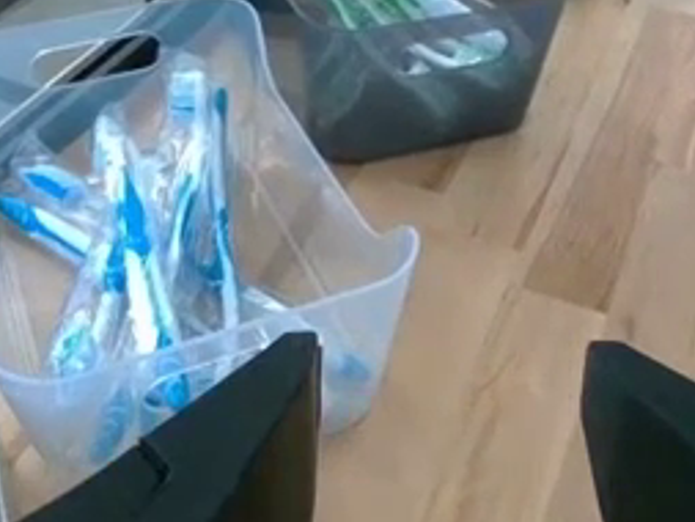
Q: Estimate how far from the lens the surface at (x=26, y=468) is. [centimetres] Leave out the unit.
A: 31.9
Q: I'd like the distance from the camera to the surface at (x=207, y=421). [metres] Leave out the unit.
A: 0.082
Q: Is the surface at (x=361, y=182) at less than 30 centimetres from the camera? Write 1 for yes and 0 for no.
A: 0
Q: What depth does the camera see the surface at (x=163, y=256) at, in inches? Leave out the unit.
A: 13.2
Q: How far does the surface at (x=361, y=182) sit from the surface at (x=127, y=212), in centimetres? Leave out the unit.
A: 13.1
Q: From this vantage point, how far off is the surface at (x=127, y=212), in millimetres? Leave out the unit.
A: 347
